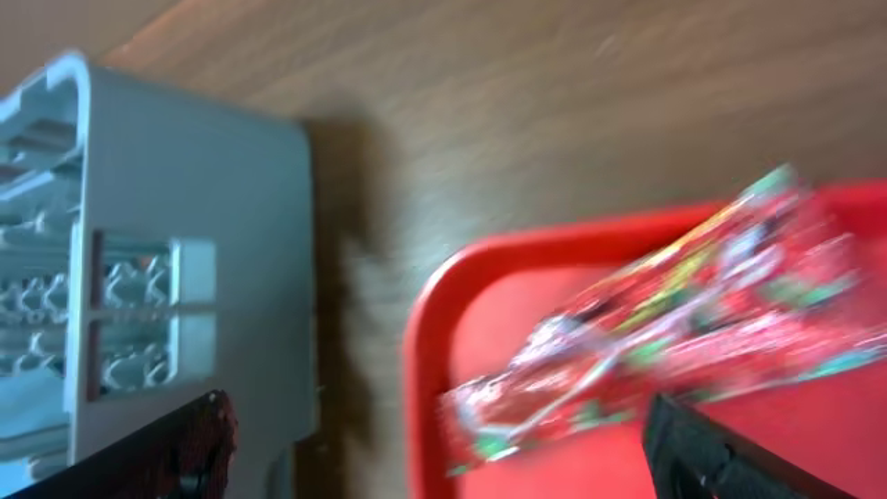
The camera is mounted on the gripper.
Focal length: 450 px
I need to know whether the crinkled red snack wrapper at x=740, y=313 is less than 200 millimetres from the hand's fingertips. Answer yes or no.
Yes
